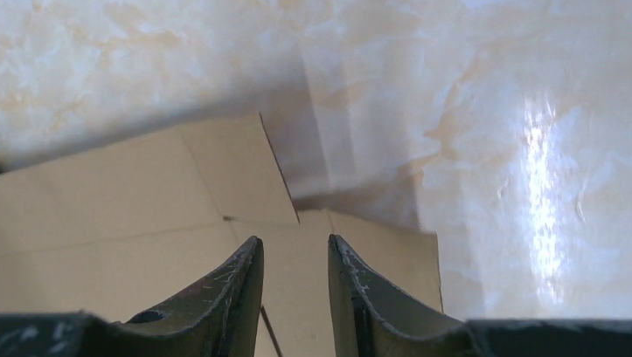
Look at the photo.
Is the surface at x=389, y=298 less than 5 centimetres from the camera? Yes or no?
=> no
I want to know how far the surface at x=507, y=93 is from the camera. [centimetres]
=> 16.3 centimetres
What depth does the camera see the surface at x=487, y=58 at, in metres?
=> 0.162 metres
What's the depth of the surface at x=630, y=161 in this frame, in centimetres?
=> 15.7 centimetres
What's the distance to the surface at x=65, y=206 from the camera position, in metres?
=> 0.256 metres
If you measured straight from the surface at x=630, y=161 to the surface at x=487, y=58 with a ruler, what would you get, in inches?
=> 2.8 inches
